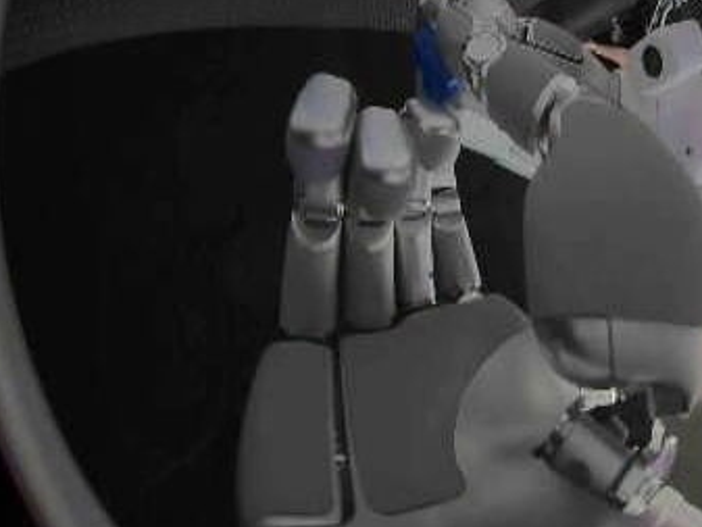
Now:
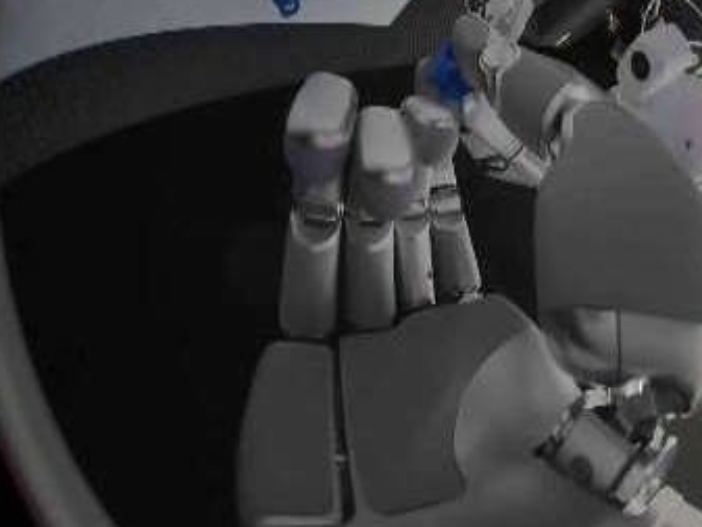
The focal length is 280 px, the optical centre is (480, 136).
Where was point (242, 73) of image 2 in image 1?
[238, 3]
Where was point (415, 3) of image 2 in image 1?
out of view
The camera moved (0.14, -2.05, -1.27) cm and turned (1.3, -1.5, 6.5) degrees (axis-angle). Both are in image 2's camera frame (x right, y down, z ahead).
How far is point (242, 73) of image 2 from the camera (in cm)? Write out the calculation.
Match in image 1: (238, 3)
Lens distortion: too large to triangulate
Estimated depth ≈ 21.4 cm
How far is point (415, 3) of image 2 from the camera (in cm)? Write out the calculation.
Match in image 1: out of view, so can't triangulate
Estimated depth ≈ 33.2 cm
